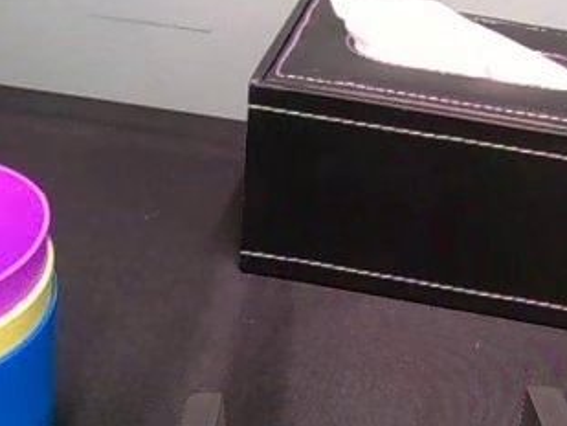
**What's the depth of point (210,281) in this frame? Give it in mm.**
331 mm

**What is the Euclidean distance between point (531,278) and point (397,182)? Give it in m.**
0.074 m

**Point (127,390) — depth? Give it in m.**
0.275 m

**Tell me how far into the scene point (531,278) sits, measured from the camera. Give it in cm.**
30.7 cm

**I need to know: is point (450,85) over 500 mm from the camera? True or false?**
False

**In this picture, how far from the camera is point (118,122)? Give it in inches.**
17.6 in

